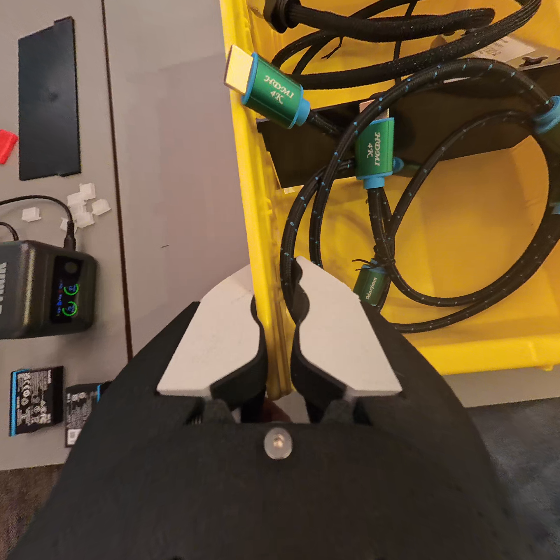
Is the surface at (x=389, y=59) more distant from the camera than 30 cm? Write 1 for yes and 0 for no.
0
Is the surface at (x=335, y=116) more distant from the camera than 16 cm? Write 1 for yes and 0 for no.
0
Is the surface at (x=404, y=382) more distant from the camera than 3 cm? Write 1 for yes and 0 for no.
1
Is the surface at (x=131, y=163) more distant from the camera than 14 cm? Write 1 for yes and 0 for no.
1
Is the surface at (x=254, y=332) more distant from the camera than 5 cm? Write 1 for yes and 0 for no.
1
